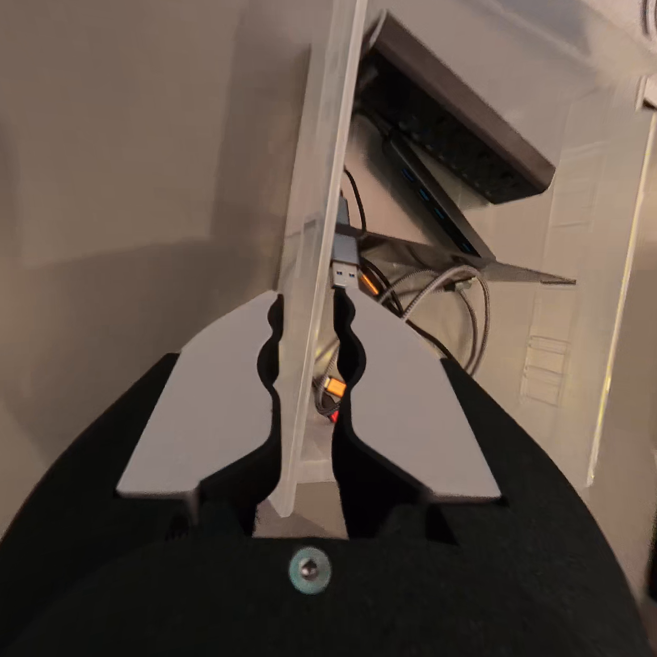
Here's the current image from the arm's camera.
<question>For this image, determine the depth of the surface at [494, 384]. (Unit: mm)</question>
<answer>316mm</answer>
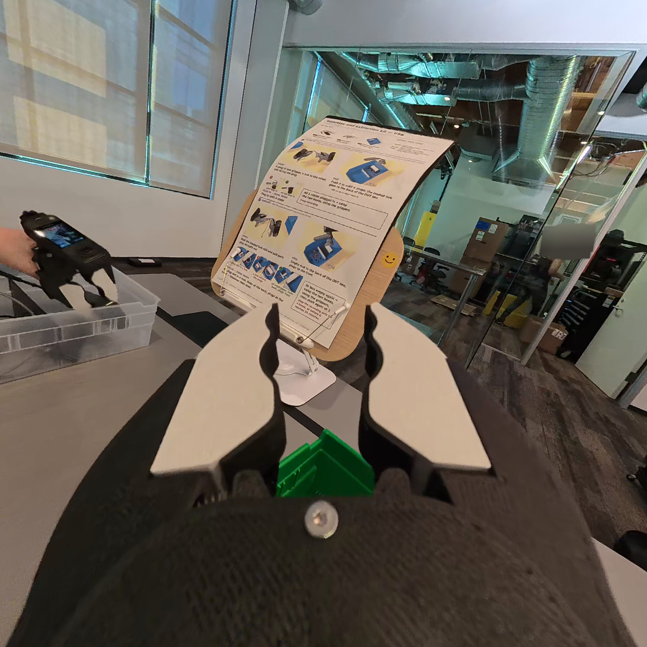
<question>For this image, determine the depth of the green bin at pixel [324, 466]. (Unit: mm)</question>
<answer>345mm</answer>
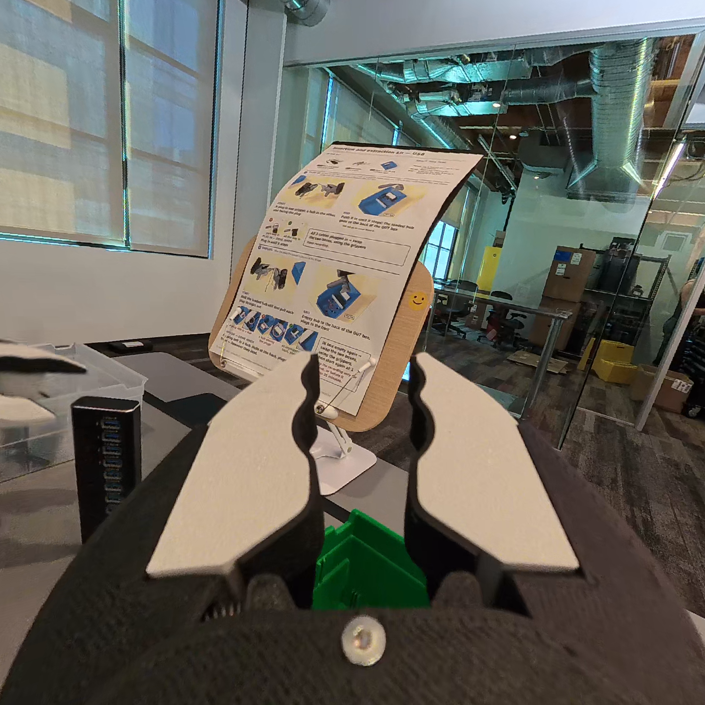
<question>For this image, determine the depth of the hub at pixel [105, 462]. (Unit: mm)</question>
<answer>361mm</answer>
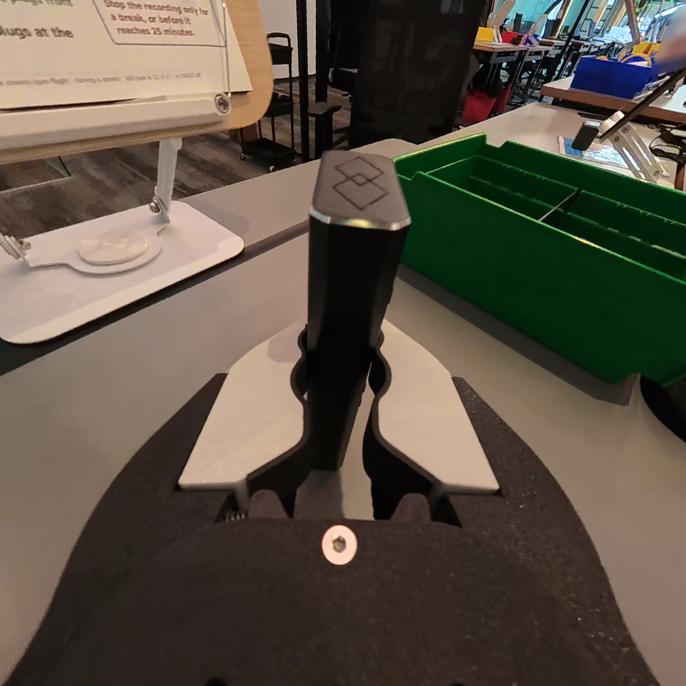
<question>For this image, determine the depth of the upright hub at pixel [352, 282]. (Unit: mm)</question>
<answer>78mm</answer>
